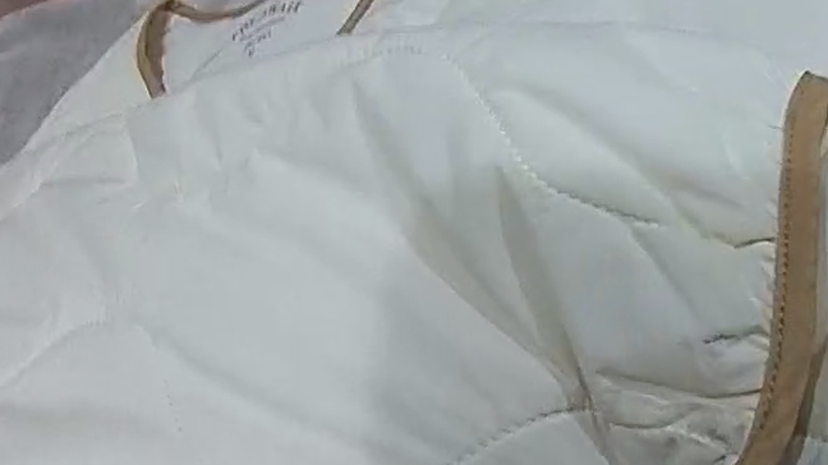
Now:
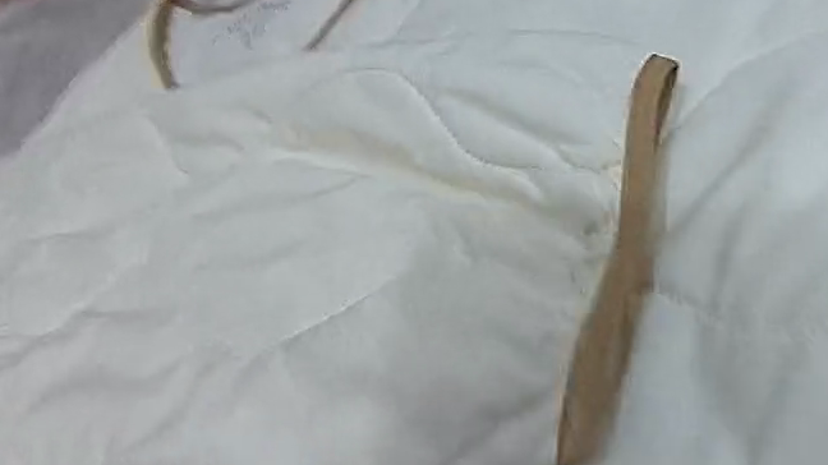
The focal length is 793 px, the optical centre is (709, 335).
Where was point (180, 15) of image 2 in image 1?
[178, 23]
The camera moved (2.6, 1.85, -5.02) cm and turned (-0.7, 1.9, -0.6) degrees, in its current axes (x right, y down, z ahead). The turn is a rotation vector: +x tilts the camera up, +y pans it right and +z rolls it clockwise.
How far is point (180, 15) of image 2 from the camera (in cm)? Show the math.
In image 1: (178, 23)
Lens distortion: too large to triangulate
Depth ≈ 35.3 cm
